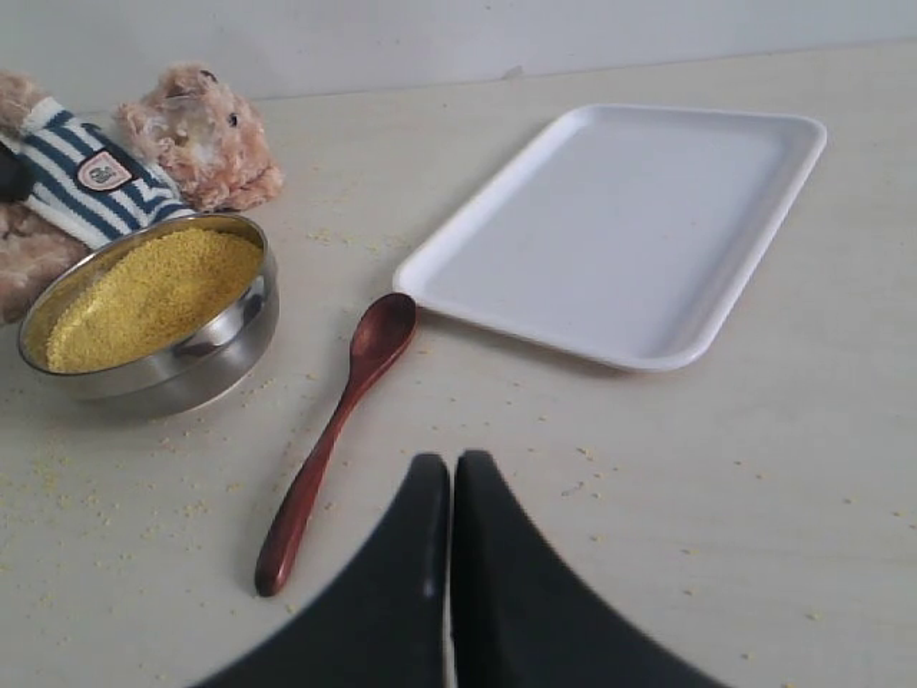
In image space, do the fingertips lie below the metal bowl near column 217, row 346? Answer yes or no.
yes
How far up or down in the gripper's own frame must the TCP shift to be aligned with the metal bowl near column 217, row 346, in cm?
down 6.9 centimetres
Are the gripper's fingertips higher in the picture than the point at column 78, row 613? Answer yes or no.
yes
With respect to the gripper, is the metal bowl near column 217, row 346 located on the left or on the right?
left
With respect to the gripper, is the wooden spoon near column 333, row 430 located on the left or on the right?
left
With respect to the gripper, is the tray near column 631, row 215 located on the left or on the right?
right
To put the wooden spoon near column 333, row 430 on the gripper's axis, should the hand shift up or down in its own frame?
down
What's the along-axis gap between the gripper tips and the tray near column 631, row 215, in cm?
34.5 centimetres
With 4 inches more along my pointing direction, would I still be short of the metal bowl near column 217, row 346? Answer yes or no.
yes
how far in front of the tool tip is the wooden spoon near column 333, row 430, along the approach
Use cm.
20.7 centimetres
